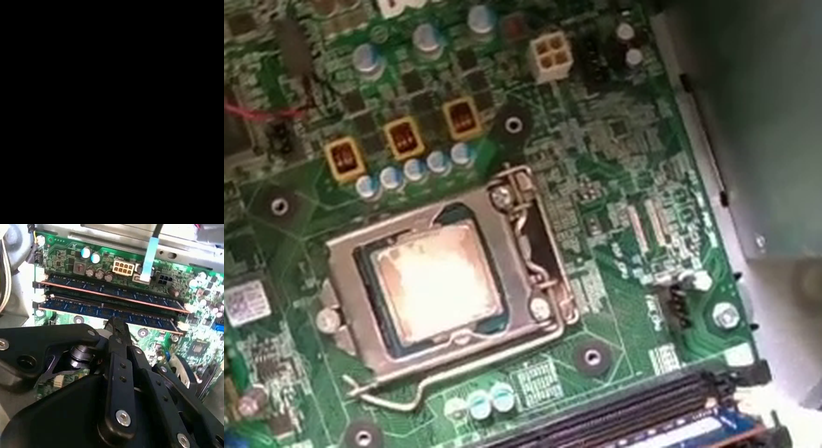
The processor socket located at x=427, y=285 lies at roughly 202 mm from the camera.
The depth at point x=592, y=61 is 213 mm.
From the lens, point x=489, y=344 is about 203 mm away.
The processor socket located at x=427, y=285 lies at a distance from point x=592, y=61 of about 83 mm.
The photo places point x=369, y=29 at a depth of 211 mm.
